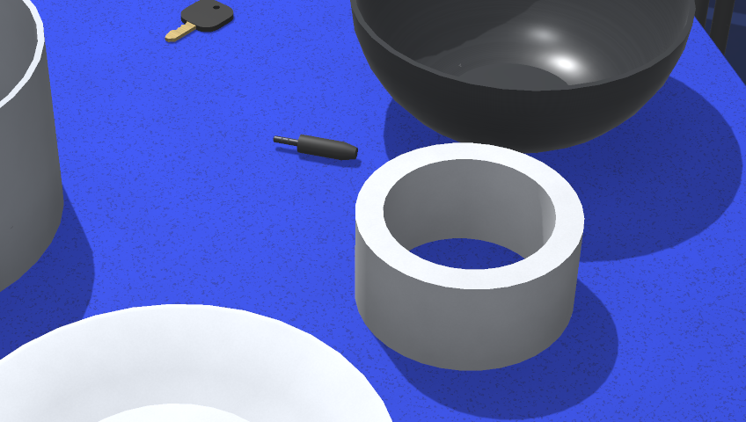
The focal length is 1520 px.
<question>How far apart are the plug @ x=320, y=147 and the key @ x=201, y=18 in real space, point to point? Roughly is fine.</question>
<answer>14 centimeters</answer>
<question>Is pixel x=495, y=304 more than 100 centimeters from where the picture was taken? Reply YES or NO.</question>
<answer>NO</answer>
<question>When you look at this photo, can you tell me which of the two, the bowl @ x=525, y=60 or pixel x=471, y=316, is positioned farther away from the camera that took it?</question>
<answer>the bowl @ x=525, y=60</answer>
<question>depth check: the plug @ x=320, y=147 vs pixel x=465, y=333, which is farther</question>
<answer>the plug @ x=320, y=147</answer>
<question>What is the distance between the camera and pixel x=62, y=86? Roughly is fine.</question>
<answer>82 centimeters</answer>
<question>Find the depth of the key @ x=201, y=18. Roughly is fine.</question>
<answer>87 centimeters</answer>
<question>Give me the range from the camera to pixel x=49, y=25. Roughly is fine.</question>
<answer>87 centimeters</answer>
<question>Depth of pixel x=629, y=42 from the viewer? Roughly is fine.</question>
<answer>81 centimeters</answer>
